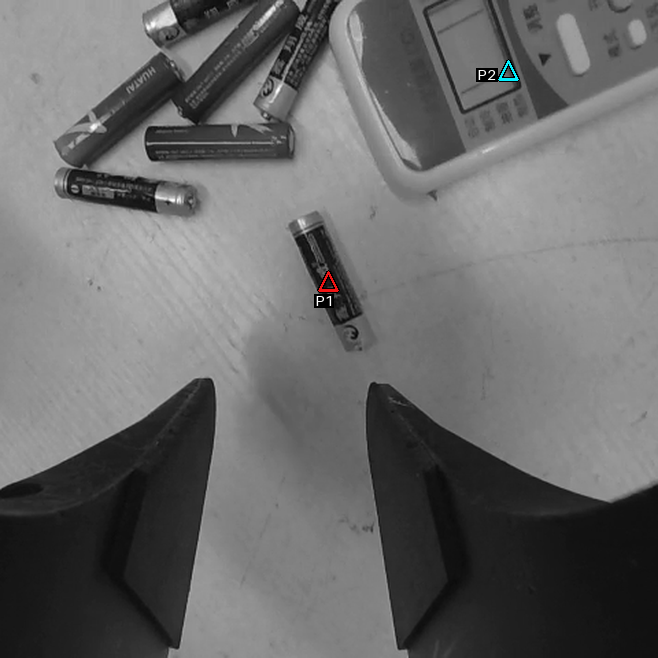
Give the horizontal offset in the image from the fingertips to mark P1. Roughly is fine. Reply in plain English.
With respect to the gripper tips, the lateral displacement of mark P1 is 11 millimetres to the right.
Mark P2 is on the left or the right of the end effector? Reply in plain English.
Relative to the gripper, mark P2 is on the right.
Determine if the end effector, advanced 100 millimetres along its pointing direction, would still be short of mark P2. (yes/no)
no
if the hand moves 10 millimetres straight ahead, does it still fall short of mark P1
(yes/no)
yes
